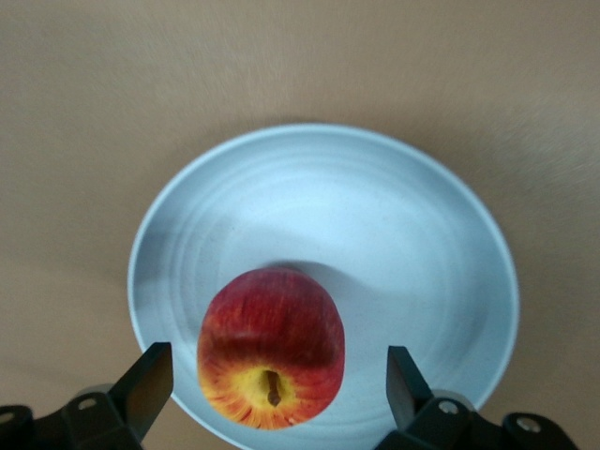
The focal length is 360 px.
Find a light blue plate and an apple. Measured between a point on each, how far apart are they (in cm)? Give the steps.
Light blue plate: at (347, 205), depth: about 18.4 cm
Apple: at (272, 349), depth: about 14.7 cm
Offset in the image plane: about 7.0 cm
Depth offset = 18.4 - 14.7 = 3.7 cm
Total distance = sqrt(offset in the image plane^2 + depth offset^2) = sqrt(7.0^2 + 3.7^2) = 7.9 cm
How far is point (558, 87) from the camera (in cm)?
16.4
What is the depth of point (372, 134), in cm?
15.6
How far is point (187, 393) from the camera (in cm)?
21.8
